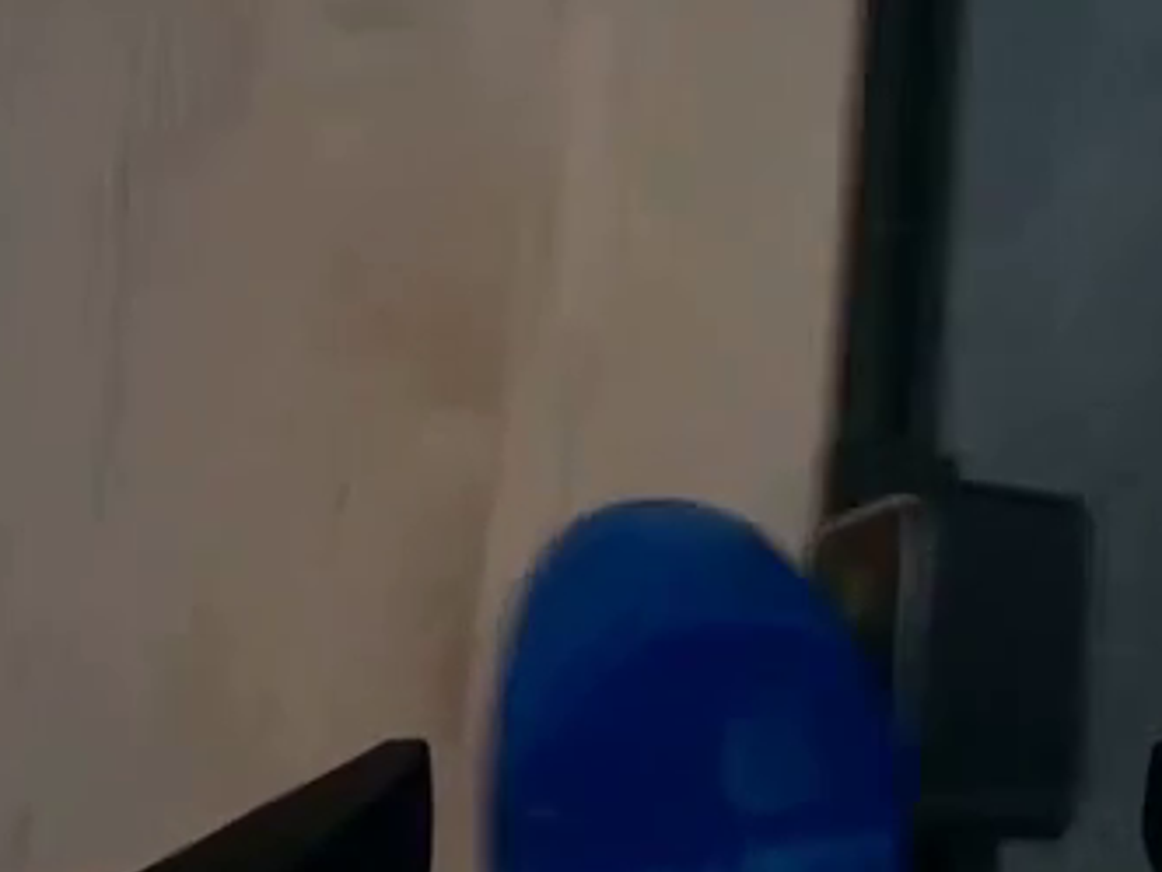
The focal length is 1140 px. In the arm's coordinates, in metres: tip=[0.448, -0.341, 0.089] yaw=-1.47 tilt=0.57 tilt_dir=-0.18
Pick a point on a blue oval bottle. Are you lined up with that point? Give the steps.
Blue oval bottle: pixel (701, 821)
Where the gripper would land: (807, 799)
Error right in the picture ≈ -0.010 m
Error up in the picture ≈ -0.002 m
Picture right, in the arm's axes = (cos(yaw), sin(yaw)) = (cos(-1.47), sin(-1.47)) = (0.101, -0.995)
Picture up, in the arm's axes = (-sin(yaw), cos(yaw)) = (0.995, 0.101)
Move = error right × picture right + error up × picture up = -0.010 × (0.101, -0.995) + (-0.002) × (0.995, 0.101) = (-0.003, 0.010) m
Target = tip + move = (0.448, -0.341) + (-0.003, 0.010) = (0.445, -0.331) m
Distance to move = √((-0.003)² + 0.010²) = 0.010 m
Lined up (within 0.02 m)? 0.010 < 0.02, so yes
